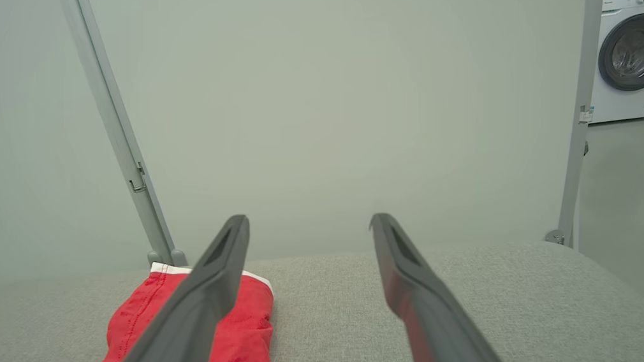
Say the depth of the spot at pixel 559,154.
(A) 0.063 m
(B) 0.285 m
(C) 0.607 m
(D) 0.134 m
C
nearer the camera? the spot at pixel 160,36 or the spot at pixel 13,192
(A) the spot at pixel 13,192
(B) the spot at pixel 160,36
B
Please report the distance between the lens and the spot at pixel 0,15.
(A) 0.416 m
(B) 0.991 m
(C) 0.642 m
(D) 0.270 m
C
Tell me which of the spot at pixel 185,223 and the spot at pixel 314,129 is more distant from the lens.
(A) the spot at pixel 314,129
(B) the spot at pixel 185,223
B
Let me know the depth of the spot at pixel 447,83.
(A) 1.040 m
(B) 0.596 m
B
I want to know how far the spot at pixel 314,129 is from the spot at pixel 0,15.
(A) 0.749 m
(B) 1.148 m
A
